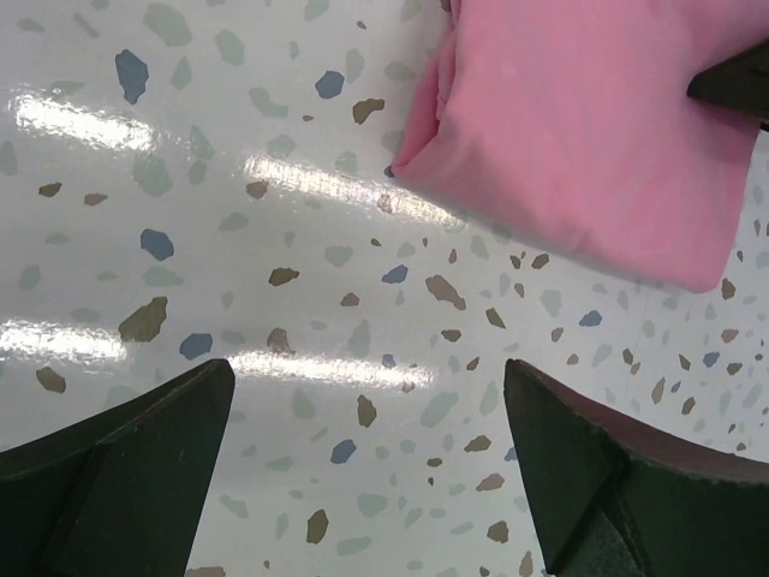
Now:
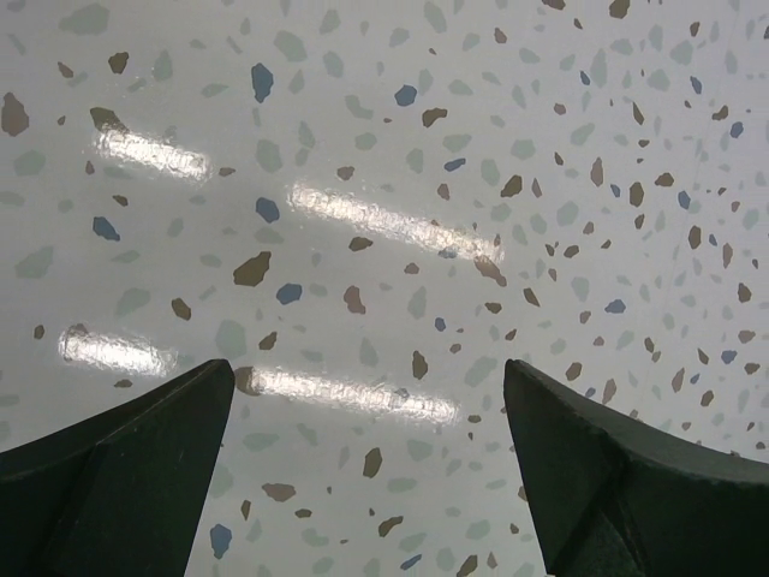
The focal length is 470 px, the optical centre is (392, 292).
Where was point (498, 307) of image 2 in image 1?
[456, 334]
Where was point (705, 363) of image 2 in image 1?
[687, 369]
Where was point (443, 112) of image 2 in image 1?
[380, 103]
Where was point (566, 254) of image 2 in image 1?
[534, 265]
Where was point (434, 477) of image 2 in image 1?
[391, 532]
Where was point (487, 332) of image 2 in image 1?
[445, 364]
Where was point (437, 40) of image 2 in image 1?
[367, 9]
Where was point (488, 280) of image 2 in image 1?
[444, 304]
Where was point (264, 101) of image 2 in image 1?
[139, 101]
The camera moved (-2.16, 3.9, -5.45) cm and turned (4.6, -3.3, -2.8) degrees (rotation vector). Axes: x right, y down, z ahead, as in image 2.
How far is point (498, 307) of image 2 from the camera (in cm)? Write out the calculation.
Match in image 1: (456, 334)
Lens distortion: small
Corrected for the turn = (456, 334) rotated by (-4.6, 3.3, 2.8) degrees = (482, 377)
Parallax in y = 377 - 307 = 70 px
Pixels from centre = 377 - 292 = 85 px
Depth = (focal length · move down - pixels from centre · move ahead) / parallax = (470 · 3.9 - 85 · (-5.45)) / 70 = (1833 - (-463.25)) / 70 = 2296.25 / 70 = 32.8 cm
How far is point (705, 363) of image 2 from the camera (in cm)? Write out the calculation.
Match in image 1: (687, 369)
Lens distortion: small
Corrected for the turn = (687, 369) rotated by (-4.6, 3.3, 2.8) degrees = (727, 428)
Parallax in y = 428 - 363 = 65 px
Pixels from centre = 428 - 292 = 136 px
Depth = (focal length · move down - pixels from centre · move ahead) / parallax = (470 · 3.9 - 136 · (-5.45)) / 65 = (1833 - (-741.2)) / 65 = 2574.2 / 65 = 39.6 cm
